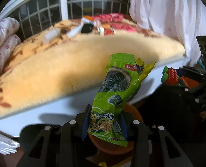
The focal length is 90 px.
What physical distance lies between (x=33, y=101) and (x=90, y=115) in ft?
0.466

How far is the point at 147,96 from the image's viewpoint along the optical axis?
62.0 centimetres

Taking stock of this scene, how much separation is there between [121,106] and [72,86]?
114 mm

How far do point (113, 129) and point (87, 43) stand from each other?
226 millimetres

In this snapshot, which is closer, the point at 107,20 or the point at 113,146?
the point at 113,146

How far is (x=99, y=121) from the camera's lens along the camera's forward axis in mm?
87

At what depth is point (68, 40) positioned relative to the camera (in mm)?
309

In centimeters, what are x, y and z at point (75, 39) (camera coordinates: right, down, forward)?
(-11.8, -19.0, 31.4)

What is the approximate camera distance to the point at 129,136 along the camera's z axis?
0.060 m

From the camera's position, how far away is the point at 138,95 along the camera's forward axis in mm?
513

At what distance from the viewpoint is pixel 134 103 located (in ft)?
1.943

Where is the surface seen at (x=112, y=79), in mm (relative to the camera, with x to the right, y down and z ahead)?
(11, -4, 95)

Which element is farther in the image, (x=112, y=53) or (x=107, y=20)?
(x=107, y=20)

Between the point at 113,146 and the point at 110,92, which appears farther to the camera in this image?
the point at 113,146

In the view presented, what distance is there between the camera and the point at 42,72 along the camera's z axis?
15.4cm

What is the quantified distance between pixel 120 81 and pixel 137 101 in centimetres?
57.3

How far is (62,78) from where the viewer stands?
0.516ft
